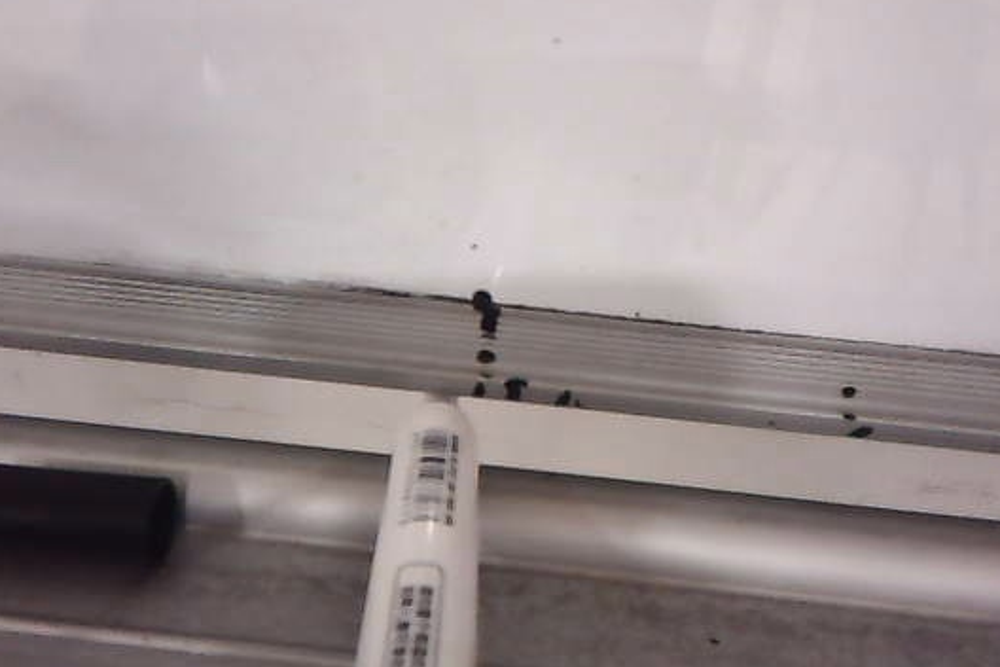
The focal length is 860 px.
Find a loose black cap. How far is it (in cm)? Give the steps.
Pixel: (67, 514)
Opposite edges: (63, 555), (66, 470)
Span in the image = sqrt((66 - 63)^2 + (555 - 470)^2) = 85 px
True span ≈ 1.4 cm
Depth = focal length * true span / span in the image = 860 * 1.4 / 85 = 14.2 cm
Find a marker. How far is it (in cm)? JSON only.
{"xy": [419, 631], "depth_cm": 10.8}
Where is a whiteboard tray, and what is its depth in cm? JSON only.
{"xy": [777, 575], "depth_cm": 15.1}
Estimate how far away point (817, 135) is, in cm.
12.7
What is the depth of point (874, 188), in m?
0.131
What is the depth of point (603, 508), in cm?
15.5
